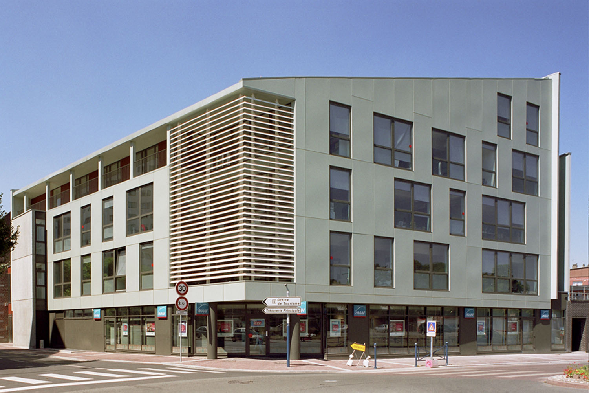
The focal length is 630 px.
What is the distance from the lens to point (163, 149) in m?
34.4

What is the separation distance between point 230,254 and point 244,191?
2.68 metres

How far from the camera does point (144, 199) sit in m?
32.9

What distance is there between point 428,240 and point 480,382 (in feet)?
47.1

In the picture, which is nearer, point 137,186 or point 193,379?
point 193,379

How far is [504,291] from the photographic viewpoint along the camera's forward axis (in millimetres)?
35031

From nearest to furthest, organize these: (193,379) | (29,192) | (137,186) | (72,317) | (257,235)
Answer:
1. (193,379)
2. (257,235)
3. (137,186)
4. (72,317)
5. (29,192)

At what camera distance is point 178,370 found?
23.0 meters

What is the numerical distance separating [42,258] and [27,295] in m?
2.67

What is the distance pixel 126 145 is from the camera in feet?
117

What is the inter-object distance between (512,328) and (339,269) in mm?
13030

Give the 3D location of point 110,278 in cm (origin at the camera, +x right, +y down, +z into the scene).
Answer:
(-1038, 460, 3547)

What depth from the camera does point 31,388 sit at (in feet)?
54.8

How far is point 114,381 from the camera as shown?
60.5 feet

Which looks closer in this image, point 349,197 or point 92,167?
point 349,197

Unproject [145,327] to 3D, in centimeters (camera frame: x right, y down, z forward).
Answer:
(-778, 679, 3272)

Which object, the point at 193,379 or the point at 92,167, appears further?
the point at 92,167

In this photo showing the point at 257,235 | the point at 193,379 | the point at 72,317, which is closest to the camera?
the point at 193,379

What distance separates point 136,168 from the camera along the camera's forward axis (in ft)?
113

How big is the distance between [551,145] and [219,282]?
2241 cm

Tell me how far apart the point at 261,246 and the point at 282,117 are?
19.9 feet

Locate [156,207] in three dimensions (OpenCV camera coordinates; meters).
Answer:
(-6.91, 0.56, 31.47)

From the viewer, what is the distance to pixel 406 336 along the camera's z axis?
31109mm
